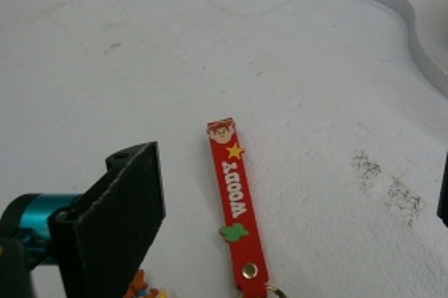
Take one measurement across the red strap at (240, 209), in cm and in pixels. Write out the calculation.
Real size ≈ 1.6 cm
Endpoints: (223, 213), (253, 207)
Size in the image = √((253 − 223)² + (213 − 207)²) = 31 px
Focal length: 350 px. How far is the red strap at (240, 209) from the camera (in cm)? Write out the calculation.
Distance = focal length × real size ÷ size in the image = 350 × 1.6 ÷ 31 = 18.1 cm
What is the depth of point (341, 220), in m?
0.19
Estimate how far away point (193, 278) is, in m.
0.17
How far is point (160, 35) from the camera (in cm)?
29.5
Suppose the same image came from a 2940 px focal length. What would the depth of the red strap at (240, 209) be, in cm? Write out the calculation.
Distance = focal length × real size ÷ size in the image = 2940 × 1.6 ÷ 31 = 151.7 cm
